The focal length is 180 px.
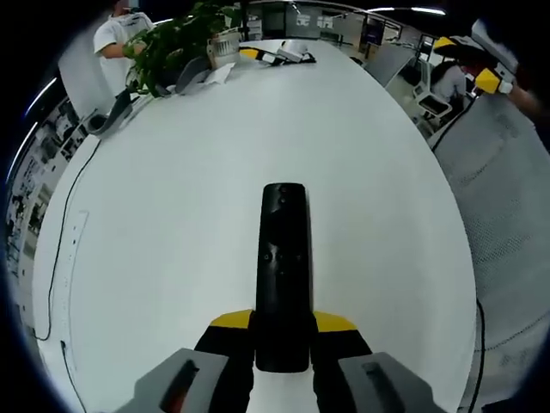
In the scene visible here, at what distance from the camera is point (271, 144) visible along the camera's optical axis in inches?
7.90

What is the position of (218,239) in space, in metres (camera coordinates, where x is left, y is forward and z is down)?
(0.057, 0.149, 0.015)

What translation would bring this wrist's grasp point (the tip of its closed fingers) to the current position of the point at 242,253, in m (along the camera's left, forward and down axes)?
(0.032, 0.019, -0.025)

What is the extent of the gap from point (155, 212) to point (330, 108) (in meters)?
0.285

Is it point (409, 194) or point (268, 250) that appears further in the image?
point (409, 194)

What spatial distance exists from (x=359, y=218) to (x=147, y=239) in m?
0.212

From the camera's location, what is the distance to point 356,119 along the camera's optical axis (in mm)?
232

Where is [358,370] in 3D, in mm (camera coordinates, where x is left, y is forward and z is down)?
(-28, 47, 55)

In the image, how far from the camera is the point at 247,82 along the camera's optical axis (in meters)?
0.308

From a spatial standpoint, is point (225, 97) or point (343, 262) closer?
point (343, 262)

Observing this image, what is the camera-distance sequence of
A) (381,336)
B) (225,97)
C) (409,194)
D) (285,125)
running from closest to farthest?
(381,336)
(409,194)
(285,125)
(225,97)

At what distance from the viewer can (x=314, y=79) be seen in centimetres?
31.1

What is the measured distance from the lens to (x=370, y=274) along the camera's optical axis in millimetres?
134

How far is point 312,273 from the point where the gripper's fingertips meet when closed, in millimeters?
29

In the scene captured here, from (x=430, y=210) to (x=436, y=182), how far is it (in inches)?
2.31

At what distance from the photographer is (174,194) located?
0.172 m

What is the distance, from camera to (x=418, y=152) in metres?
0.205

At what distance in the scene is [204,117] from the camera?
0.789 feet

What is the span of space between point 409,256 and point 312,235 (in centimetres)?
9.7

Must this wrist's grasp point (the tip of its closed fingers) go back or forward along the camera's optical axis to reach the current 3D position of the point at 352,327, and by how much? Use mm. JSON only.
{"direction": "back", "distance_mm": 44}

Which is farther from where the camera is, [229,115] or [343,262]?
[229,115]

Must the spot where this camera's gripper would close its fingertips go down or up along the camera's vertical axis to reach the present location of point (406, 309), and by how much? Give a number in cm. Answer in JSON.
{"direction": "down", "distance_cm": 2.5}

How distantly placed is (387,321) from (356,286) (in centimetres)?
4.3

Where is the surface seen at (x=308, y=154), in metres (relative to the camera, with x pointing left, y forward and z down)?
(-0.027, 0.192, -0.076)

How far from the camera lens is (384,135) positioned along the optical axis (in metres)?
0.217

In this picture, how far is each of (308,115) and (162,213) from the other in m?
0.230

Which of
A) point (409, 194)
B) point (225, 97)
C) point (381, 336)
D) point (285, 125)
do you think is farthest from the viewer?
point (225, 97)
